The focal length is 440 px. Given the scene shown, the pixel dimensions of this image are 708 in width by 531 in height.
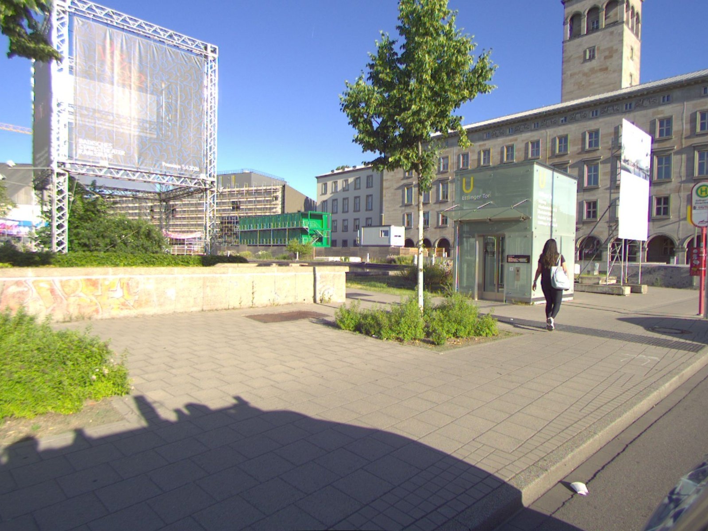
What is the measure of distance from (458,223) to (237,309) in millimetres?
8613

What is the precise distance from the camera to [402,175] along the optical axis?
7552 cm

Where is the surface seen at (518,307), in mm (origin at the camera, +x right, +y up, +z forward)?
(4478, -1106, 12073)

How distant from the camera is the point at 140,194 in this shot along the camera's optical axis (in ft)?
63.8

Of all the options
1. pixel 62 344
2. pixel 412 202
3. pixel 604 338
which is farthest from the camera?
pixel 412 202

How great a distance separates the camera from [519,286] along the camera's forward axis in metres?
13.8

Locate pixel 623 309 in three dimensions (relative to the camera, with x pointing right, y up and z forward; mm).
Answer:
(7632, -1194, 12669)

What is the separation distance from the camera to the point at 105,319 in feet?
25.8

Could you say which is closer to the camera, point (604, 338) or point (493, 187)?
point (604, 338)

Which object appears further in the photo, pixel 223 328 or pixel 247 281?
pixel 247 281

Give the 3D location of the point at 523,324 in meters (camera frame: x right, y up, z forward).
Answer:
(3.46, -1.17, 9.11)

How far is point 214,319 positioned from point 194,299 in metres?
1.24

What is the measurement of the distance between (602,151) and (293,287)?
54.0 m

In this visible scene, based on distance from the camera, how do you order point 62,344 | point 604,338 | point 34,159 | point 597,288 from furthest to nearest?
point 597,288, point 34,159, point 604,338, point 62,344

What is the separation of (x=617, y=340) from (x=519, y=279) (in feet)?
20.2

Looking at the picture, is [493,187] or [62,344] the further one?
[493,187]

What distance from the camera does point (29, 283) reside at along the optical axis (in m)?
7.25

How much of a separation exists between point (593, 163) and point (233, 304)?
187 feet

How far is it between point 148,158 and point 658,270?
26657 millimetres

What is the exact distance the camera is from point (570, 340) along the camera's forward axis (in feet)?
25.2

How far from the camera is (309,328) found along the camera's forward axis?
7799 millimetres

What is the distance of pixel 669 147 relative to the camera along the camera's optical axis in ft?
158

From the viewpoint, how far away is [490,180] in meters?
14.4
